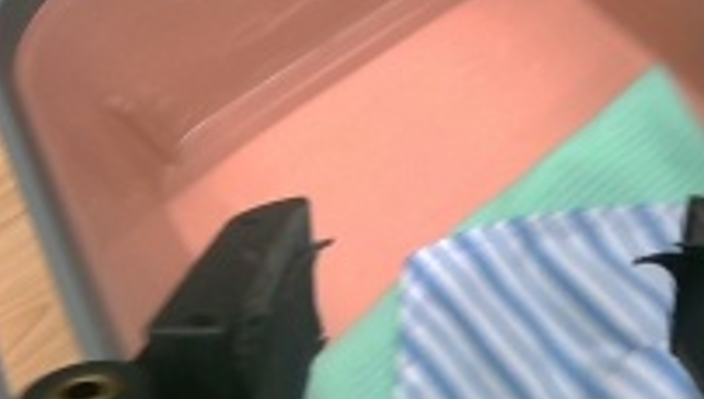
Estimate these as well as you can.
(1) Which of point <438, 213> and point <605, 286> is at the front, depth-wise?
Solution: Point <605, 286>
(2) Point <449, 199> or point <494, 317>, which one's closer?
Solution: Point <494, 317>
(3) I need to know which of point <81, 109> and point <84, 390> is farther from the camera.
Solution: Point <81, 109>
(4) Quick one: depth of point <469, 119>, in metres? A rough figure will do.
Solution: Roughly 0.27 m
